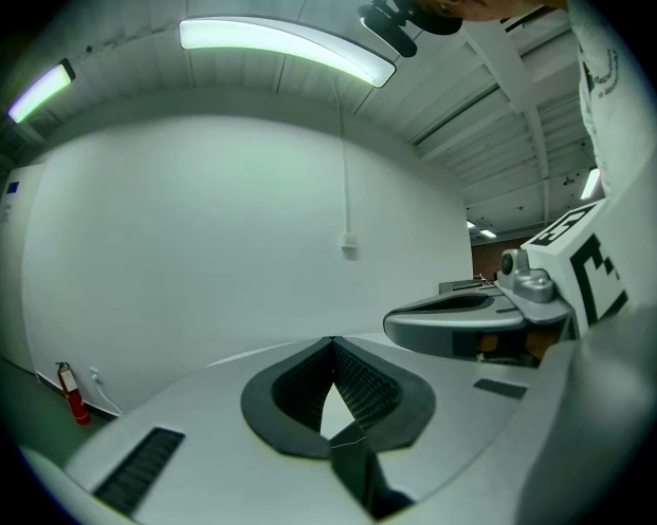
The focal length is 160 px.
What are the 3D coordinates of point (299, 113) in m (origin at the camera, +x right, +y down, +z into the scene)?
(-0.212, -1.112, 0.919)

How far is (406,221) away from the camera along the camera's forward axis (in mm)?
1192

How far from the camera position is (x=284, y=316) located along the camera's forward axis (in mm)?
798

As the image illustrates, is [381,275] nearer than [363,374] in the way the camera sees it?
No

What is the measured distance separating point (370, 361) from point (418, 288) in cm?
132.0

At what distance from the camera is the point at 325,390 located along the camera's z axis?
0.10 meters

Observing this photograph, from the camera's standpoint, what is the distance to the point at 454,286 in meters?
1.23

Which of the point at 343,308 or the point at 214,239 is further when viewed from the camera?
the point at 343,308

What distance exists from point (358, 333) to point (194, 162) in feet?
4.66

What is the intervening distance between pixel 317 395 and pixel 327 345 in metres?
0.04

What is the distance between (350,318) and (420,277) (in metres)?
0.71

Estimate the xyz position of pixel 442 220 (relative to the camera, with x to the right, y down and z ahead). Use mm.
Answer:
(1185, -438, 1422)

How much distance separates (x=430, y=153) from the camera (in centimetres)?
127.9

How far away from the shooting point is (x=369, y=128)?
3.793 ft

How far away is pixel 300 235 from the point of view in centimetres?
86.6

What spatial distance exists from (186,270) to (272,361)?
0.87 m

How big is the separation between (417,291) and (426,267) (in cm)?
23.7

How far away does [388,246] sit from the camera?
1.09m

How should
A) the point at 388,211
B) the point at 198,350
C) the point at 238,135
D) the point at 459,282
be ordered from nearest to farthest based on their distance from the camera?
the point at 198,350, the point at 238,135, the point at 388,211, the point at 459,282

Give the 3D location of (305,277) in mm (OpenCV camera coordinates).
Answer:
(-126, 81, 858)

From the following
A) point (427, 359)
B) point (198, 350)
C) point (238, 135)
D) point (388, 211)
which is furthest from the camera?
point (388, 211)

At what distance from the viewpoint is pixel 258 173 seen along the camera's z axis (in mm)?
796

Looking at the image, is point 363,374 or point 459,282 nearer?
point 363,374
